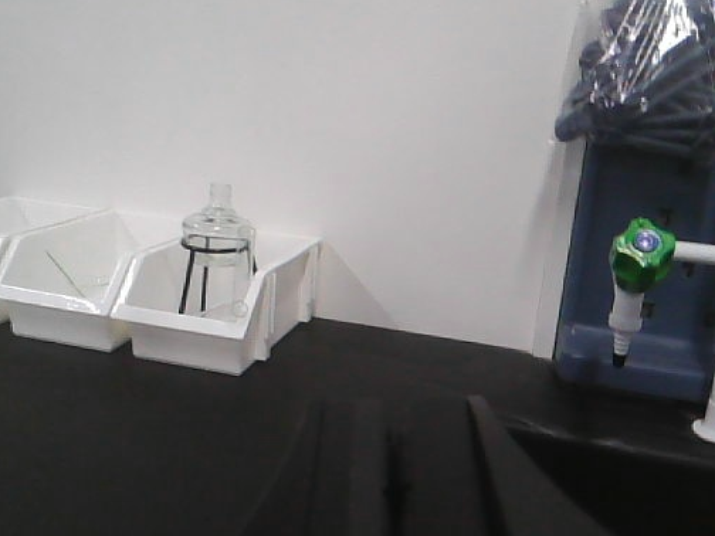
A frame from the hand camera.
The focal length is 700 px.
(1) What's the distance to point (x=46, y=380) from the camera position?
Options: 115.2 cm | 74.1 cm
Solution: 74.1 cm
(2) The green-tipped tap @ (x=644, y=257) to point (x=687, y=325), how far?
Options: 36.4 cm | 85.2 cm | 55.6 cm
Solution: 36.4 cm
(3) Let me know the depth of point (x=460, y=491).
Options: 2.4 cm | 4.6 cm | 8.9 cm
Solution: 8.9 cm
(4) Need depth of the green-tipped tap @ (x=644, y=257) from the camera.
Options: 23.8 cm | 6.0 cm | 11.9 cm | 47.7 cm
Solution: 47.7 cm
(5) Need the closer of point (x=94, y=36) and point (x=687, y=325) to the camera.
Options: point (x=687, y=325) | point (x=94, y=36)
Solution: point (x=687, y=325)
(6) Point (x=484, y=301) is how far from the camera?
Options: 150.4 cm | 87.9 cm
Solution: 87.9 cm
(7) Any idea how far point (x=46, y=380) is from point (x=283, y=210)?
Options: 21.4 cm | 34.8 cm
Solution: 34.8 cm
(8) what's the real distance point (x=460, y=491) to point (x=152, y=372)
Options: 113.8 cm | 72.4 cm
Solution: 72.4 cm
